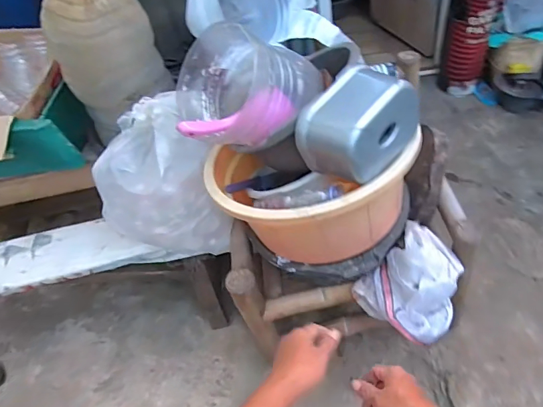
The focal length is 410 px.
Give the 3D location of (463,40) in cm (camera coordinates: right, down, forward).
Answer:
(94.8, -80.6, 182.6)

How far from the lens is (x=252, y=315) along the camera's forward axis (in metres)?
1.075

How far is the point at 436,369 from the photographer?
4.159ft

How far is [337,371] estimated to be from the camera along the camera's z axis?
1.348m

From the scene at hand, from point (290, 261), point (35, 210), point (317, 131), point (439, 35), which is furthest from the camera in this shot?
point (439, 35)

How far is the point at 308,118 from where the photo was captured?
78.5 cm

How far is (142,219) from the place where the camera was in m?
1.088

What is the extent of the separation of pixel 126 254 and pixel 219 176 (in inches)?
17.54

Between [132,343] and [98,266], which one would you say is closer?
[98,266]

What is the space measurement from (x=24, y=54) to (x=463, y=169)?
1694 mm

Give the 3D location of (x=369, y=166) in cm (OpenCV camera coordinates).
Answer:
(19.5, -7.4, 77.7)

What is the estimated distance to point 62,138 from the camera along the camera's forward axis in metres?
1.225

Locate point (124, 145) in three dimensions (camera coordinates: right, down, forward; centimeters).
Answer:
(-35.2, -14.7, 106.1)

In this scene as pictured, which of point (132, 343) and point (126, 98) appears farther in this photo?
point (132, 343)

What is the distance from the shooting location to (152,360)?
146.8cm

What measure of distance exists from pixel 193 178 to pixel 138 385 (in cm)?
78.2

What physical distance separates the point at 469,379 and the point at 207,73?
3.841 feet

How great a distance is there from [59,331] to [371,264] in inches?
47.29

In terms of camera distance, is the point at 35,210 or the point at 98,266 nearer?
the point at 98,266

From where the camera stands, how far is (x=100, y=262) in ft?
4.144

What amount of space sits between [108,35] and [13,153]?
1.528 ft

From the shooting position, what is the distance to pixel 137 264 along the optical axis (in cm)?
127.1

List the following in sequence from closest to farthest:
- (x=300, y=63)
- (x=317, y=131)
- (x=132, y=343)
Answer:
(x=317, y=131) → (x=300, y=63) → (x=132, y=343)
